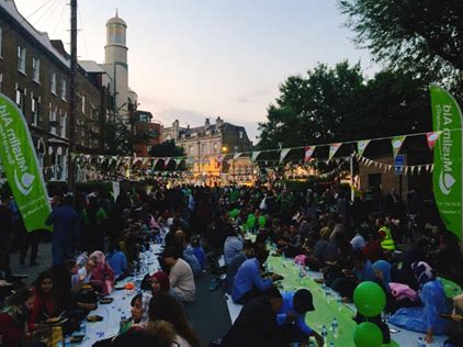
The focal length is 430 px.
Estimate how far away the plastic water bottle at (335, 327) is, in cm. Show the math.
Opposite edges: (334, 317), (335, 337)
True size ≈ 33.0 cm
Size in pixels = √((335 − 334)² + (337 − 317)²) = 20 px
Depth = focal length × true size / size in pixels = 430 × 33.0 / 20 = 709.5 cm
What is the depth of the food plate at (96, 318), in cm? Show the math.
Opposite edges: (86, 319), (103, 317)
True size ≈ 28.4 cm
Size in pixels = √((103 − 86)² + (319 − 317)²) = 17 px
Depth = focal length × true size / size in pixels = 430 × 28.4 / 17 = 718.4 cm
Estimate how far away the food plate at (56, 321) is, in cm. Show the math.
Opposite edges: (44, 323), (68, 318)
True size ≈ 33.0 cm
Size in pixels = √((68 − 44)² + (323 − 318)²) = 25 px
Depth = focal length × true size / size in pixels = 430 × 33.0 / 25 = 567.6 cm
